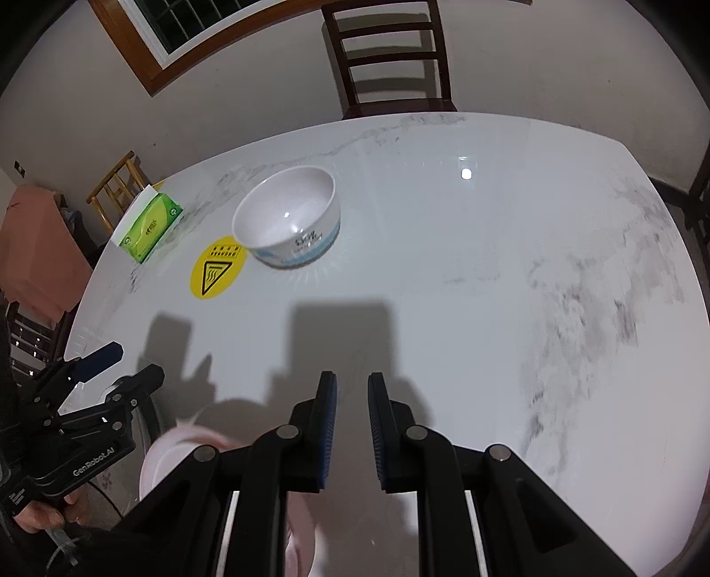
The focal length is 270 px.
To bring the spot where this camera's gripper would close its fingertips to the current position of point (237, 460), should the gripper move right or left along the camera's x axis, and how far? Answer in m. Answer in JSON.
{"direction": "left", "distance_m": 0.034}

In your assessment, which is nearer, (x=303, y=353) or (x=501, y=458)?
(x=501, y=458)

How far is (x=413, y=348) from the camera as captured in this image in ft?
0.707

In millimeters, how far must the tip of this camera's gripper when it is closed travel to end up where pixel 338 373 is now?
96

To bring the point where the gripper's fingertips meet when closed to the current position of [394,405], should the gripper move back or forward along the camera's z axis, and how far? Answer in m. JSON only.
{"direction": "back", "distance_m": 0.035}

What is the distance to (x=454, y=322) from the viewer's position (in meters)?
0.215

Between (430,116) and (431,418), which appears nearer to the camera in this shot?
(431,418)

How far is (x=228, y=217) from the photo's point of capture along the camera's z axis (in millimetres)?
368

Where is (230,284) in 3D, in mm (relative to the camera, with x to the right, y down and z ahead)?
(-143, -27, 303)

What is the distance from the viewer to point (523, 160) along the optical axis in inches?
10.82

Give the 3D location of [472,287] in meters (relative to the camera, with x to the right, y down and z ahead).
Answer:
(0.108, -0.018, 0.224)

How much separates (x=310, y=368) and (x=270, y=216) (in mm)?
182

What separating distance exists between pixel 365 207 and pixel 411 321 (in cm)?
14.9

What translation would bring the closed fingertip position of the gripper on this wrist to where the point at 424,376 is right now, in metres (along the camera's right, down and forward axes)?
(0.057, 0.018, 0.074)

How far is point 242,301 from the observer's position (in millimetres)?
286

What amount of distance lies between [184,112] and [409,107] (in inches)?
38.28

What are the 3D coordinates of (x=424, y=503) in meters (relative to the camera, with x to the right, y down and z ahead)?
(0.018, 0.048, 0.052)

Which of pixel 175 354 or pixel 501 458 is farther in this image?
pixel 175 354

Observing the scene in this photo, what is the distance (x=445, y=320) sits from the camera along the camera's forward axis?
218 millimetres

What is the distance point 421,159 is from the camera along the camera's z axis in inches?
12.43

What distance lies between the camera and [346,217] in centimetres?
29.9

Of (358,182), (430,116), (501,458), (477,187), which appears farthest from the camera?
(430,116)

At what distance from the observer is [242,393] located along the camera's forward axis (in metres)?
0.237

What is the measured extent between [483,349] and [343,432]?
130 mm

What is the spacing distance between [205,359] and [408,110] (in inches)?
32.64

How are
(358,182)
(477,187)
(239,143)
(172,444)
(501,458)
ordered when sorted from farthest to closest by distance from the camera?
(239,143)
(358,182)
(477,187)
(172,444)
(501,458)

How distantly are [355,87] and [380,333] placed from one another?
2.993 feet
